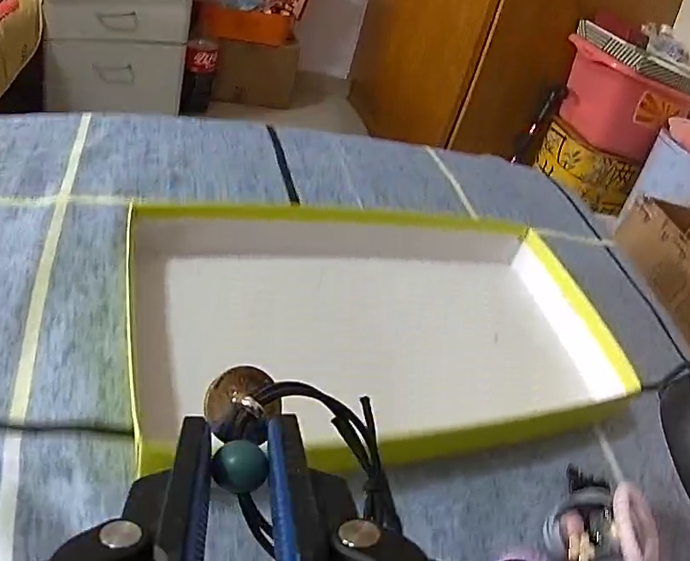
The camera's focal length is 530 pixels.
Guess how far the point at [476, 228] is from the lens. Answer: Approximately 35.7 centimeters
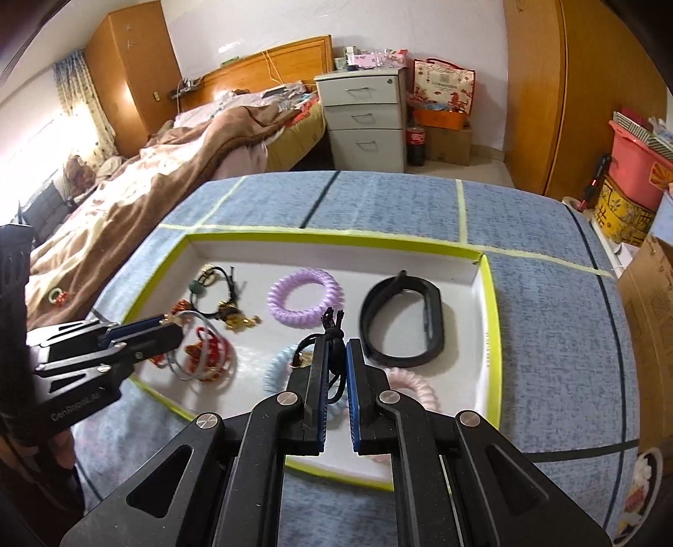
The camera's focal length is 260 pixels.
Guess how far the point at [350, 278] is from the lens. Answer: Approximately 19.9 centimeters
